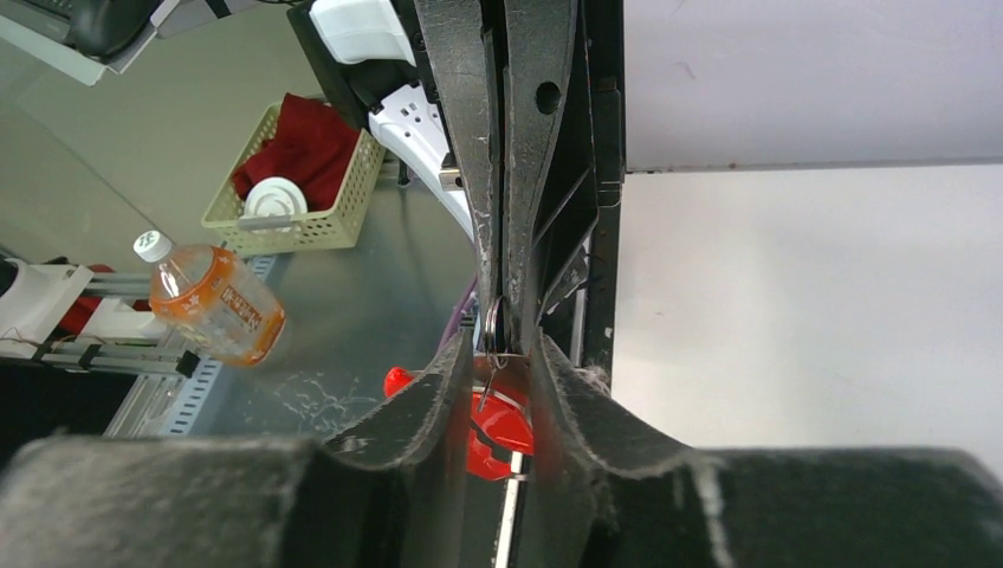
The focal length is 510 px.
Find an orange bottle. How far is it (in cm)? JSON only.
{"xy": [211, 298], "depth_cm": 55.5}
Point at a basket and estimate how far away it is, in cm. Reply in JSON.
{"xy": [318, 230], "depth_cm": 70.7}
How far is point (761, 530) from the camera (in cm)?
3.0
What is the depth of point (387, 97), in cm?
49.8
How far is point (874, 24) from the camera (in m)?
0.567
